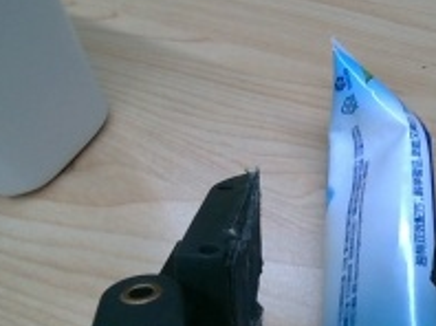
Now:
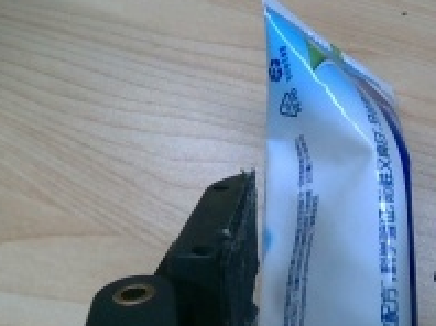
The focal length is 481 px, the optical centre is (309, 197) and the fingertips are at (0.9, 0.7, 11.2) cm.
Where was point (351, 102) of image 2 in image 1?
[392, 103]
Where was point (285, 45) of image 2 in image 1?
[346, 67]
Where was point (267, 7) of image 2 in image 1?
[334, 45]
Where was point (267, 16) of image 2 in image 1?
[334, 50]
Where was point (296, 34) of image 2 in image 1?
[352, 62]
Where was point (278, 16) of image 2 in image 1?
[340, 52]
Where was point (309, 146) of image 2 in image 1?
[362, 132]
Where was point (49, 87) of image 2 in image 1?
[163, 105]
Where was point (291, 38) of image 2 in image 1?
[350, 64]
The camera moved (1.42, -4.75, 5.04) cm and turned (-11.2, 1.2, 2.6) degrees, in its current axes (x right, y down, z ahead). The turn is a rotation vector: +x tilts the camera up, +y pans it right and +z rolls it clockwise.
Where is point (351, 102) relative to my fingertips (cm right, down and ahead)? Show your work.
Match in image 1: (392, 103)
Lens distortion: small
Corrected for the turn = (392, 103) rotated by (11.2, -1.2, -2.6) degrees = (380, -3)
Disparity in y = -3 − 102 = -105 px
Pixels from centre = -3 − 197 = -200 px
Depth = (focal length × move down − pixels from centre × move ahead) / disparity = (481 × (-4.75) − (-200) × 5.04) / (-105) = (-2284.75 − (-1008)) / (-105) = -1276.75 / (-105) = 12.2 cm
Right of the camera = (x − centre x) × depth / focal length = (351 − 309) × 12.2 / 481 = 1.1 cm
Down from the camera = (y − centre y) × depth / focal length = (102 − 197) × 12.2 / 481 = -2.4 cm
Offset = (right, down, depth) − fingertips = (1.1, -2.4, 12.2) − (0.9, 0.7, 11.2) = (0.2, -3.1, 1.0) cm
Between the fingers? no
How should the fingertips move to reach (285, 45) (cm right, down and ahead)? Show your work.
Match in image 1: (346, 67)
Lens distortion: small
Corrected for the turn = (346, 67) rotated by (11.2, -1.2, -2.6) degrees = (330, -42)
Disparity in y = -42 − 45 = -87 px
Pixels from centre = -42 − 197 = -239 px
Depth = (focal length × move down − pixels from centre × move ahead) / disparity = (481 × (-4.75) − (-239) × 5.04) / (-87) = (-2284.75 − (-1204.56)) / (-87) = -1080.19 / (-87) = 12.4 cm
Right of the camera = (x − centre x) × depth / focal length = (285 − 309) × 12.4 / 481 = -0.6 cm
Down from the camera = (y − centre y) × depth / focal length = (45 − 197) × 12.4 / 481 = -3.9 cm
Offset = (right, down, depth) − fingertips = (-0.6, -3.9, 12.4) − (0.9, 0.7, 11.2) = (-1.5, -4.6, 1.2) cm
Between the fingers? no
